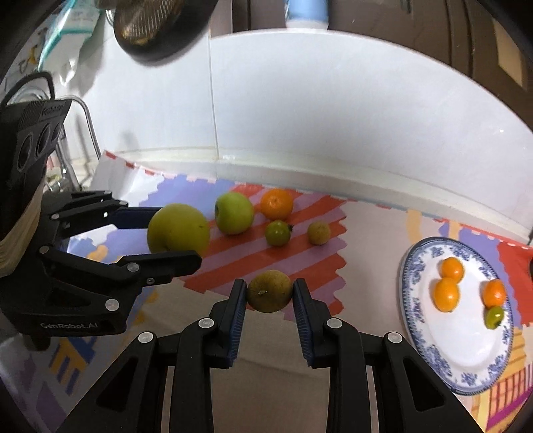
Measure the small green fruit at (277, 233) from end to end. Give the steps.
Actual size: about 2.8 cm
Edges: (265, 230), (290, 236)
Size in pixels = sqrt((290 - 265)^2 + (236 - 230)^2) = 26 px
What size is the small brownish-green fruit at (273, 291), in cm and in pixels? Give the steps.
Actual size: about 2.4 cm
Edges: (246, 291), (292, 291)
Size in pixels = 292 - 246 = 46 px
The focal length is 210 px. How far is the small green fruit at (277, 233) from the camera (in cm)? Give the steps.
Distance from the camera = focal length * actual size / size in pixels = 210 * 2.8 / 26 = 22.6 cm
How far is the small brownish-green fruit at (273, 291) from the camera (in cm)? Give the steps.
Distance from the camera = focal length * actual size / size in pixels = 210 * 2.4 / 46 = 11.0 cm
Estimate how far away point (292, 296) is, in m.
0.110
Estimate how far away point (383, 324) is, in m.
0.154
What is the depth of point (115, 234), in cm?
24.8
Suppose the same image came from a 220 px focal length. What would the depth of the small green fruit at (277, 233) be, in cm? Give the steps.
Distance from the camera = focal length * actual size / size in pixels = 220 * 2.8 / 26 = 23.7 cm
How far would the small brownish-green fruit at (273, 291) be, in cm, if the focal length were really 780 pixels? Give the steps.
Distance from the camera = focal length * actual size / size in pixels = 780 * 2.4 / 46 = 40.7 cm
